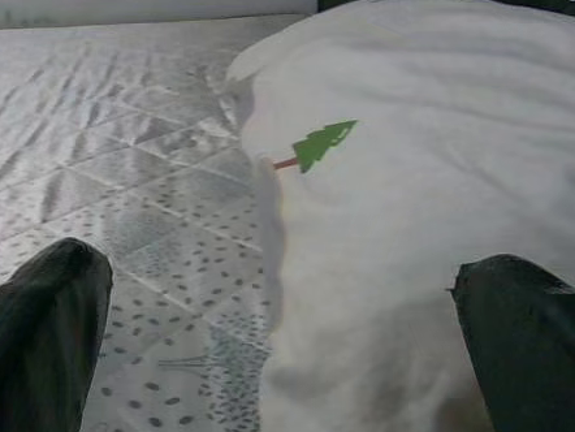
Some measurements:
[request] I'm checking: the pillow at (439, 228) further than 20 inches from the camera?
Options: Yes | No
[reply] No
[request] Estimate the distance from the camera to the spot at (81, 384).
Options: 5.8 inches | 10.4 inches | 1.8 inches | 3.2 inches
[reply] 3.2 inches
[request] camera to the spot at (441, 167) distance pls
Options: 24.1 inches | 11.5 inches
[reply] 11.5 inches
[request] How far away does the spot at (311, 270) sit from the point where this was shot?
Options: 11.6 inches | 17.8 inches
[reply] 11.6 inches
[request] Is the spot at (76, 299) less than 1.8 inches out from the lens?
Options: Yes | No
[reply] No
